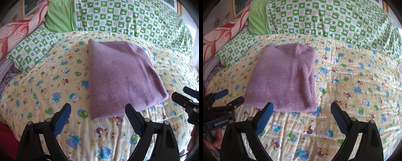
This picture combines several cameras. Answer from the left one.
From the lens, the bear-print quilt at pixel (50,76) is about 27.1 centimetres away.
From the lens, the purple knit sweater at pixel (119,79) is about 19.3 centimetres away.
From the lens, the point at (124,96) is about 18.0 centimetres away.
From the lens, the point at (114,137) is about 14.5 centimetres away.
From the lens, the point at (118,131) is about 15.4 centimetres away.
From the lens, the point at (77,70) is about 29.0 centimetres away.
